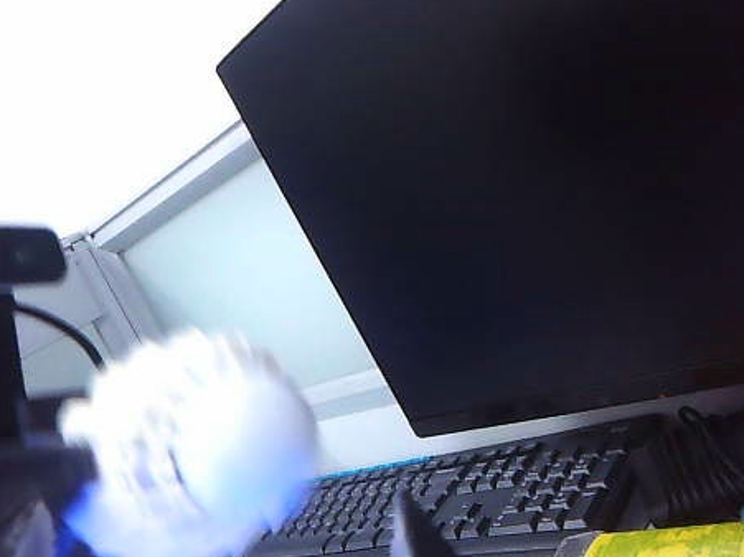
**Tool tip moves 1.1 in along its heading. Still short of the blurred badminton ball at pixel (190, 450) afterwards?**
yes

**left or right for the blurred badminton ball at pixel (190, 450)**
left

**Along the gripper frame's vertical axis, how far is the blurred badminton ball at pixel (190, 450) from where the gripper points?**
2.1 in down

